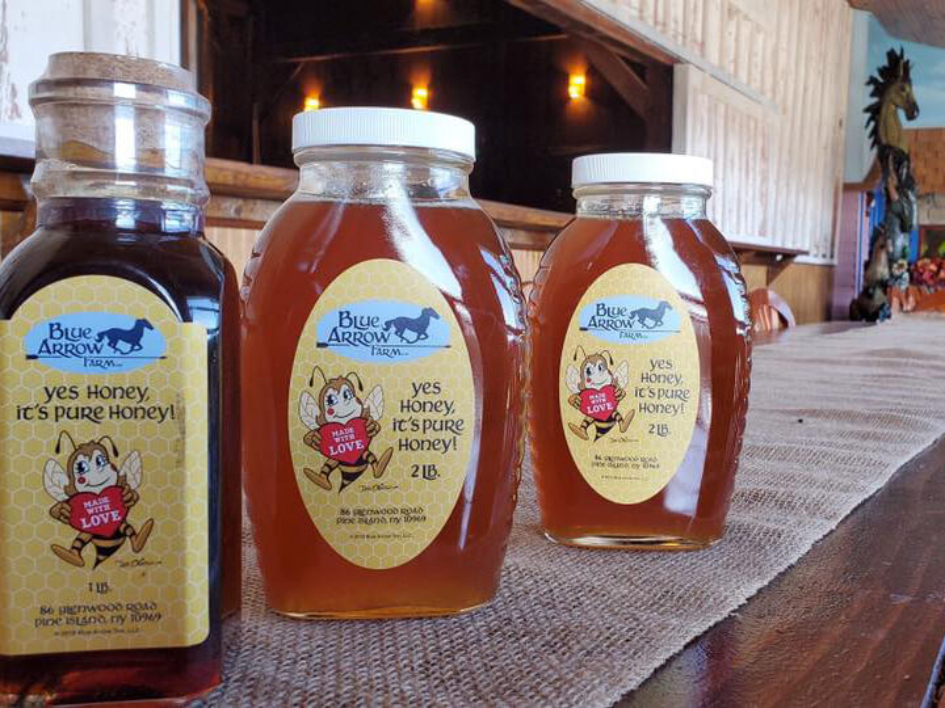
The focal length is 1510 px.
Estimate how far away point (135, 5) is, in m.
1.587
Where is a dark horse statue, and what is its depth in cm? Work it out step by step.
Pixel: (893, 188)
Edges: (882, 319), (901, 49)
Apparent span = sqrt((901 - 882)^2 + (319 - 49)^2) = 271 px
Actual span: about 85.3 cm
Distance from the camera = focal length * actual span / apparent span = 1510 * 85.3 / 271 = 475.3 cm
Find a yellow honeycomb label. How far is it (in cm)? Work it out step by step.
Pixel: (381, 414)
Edges: (378, 567), (383, 260)
Apparent span = sqrt((383 - 378)^2 + (567 - 260)^2) = 307 px
Actual span: about 11.1 cm
Distance from the camera = focal length * actual span / apparent span = 1510 * 11.1 / 307 = 54.6 cm
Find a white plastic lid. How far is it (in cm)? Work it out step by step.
Pixel: (383, 129)
Edges: (293, 125), (474, 133)
Apparent span = sqrt((474 - 293)^2 + (133 - 125)^2) = 181 px
Actual span: about 6.6 cm
Distance from the camera = focal length * actual span / apparent span = 1510 * 6.6 / 181 = 55.1 cm
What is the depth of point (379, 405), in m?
0.541
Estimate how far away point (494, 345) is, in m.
0.556
